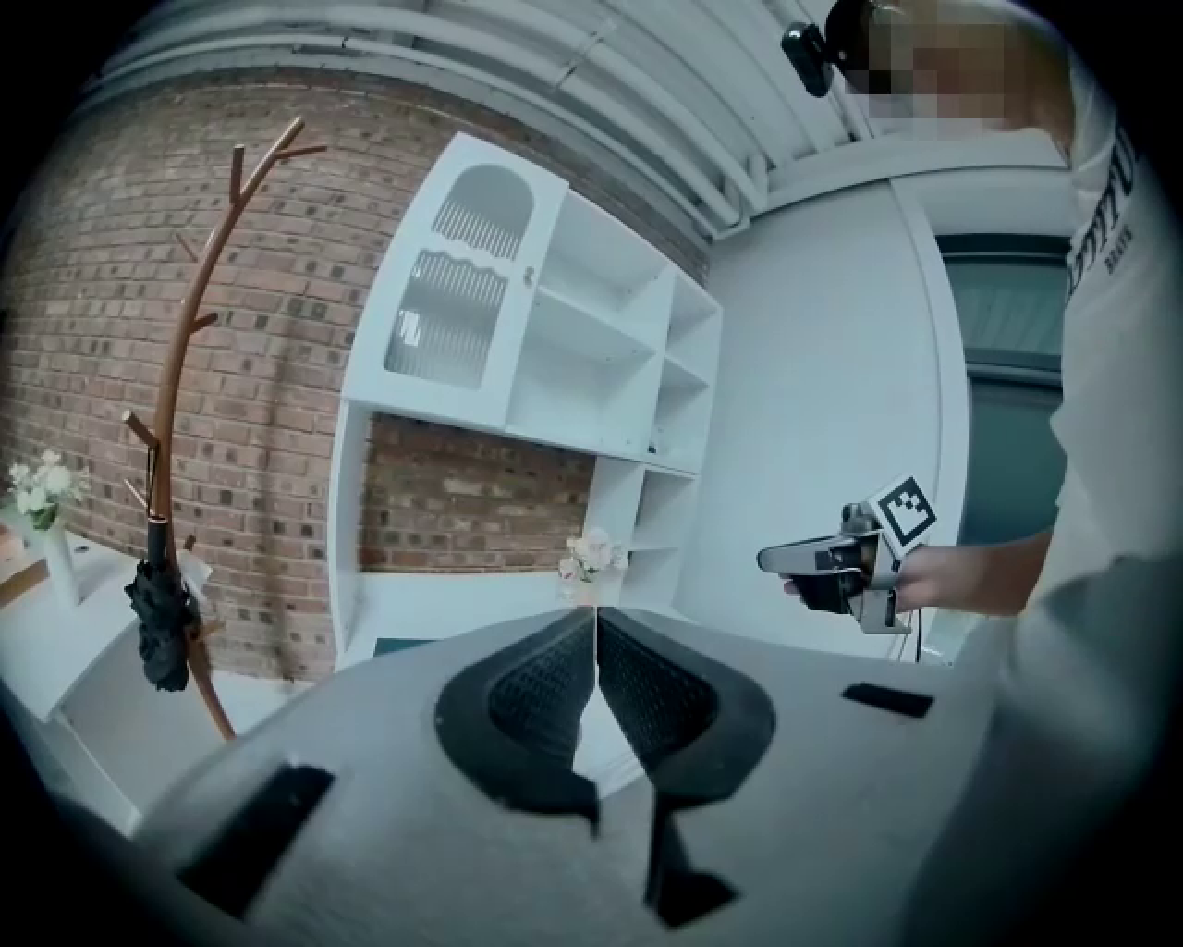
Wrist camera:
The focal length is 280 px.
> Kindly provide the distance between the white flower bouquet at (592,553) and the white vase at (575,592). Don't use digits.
Nineteen centimetres.
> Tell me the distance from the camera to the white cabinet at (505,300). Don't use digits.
Forty-nine centimetres.
